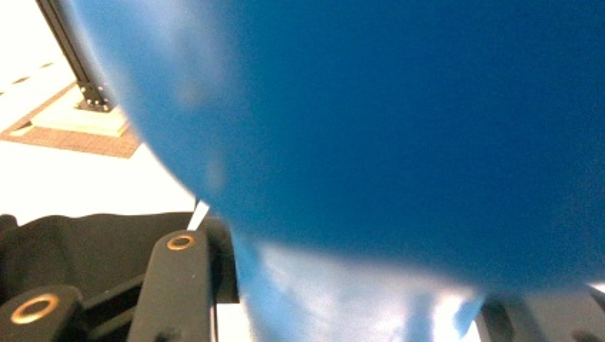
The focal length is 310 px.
Input: How far is the surface at column 70, row 203 located from the surface at column 194, row 292 (inches)? Use a full sentence.
Output: From the surface at column 70, row 203 to the surface at column 194, row 292 it is 47.2 in.
Input: Please report the distance between the lens and the surface at column 217, row 267. I need it in inches. Use a full sentence.
Output: The surface at column 217, row 267 lies at roughly 3.2 in from the camera.
Input: Less than 100 in between the lens and the surface at column 82, row 166? Yes or no?
Output: Yes.
Input: How far from the camera would you say the surface at column 66, row 173 is (inches)? Use a full sentence.
Output: The estimated depth of the surface at column 66, row 173 from the camera is 43.5 in.
Input: What's the depth to the surface at column 194, row 292 (inches)? Use a full sentence.
Output: The picture puts the surface at column 194, row 292 at a depth of 2.5 in.
Input: Which of the surface at column 70, row 203 and the surface at column 39, row 224 is at the front, depth-wise? Use a full sentence.
Output: In the depth comparison of the surface at column 70, row 203 and the surface at column 39, row 224, the closer one is the surface at column 39, row 224.
